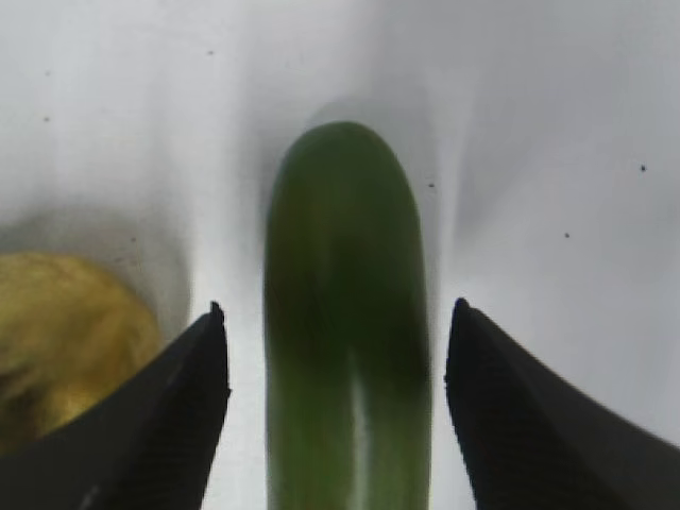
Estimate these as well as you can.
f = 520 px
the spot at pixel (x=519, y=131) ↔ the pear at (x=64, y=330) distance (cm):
12
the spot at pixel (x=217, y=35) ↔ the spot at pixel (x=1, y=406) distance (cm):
10
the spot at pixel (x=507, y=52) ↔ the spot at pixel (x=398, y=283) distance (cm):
7
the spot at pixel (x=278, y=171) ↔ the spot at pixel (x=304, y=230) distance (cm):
3
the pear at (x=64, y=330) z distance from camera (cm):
12
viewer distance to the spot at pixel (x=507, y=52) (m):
0.14
